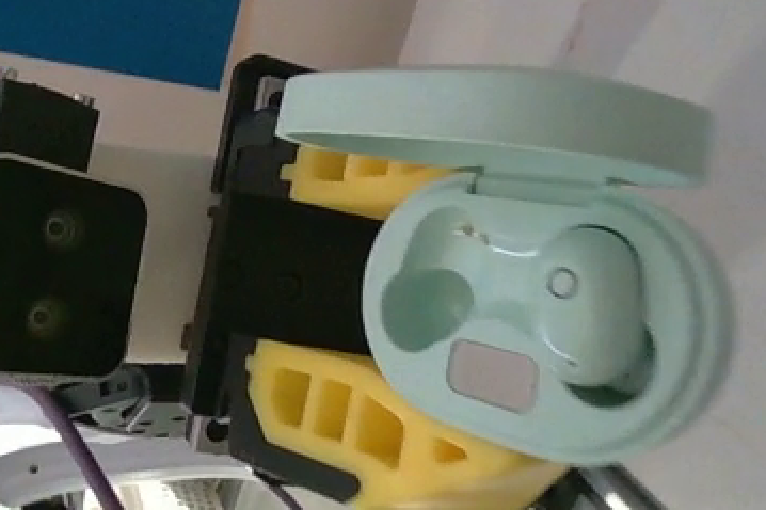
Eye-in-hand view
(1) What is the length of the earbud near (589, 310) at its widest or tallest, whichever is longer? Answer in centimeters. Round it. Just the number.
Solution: 2
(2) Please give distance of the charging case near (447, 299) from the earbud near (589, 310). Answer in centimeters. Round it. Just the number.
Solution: 3
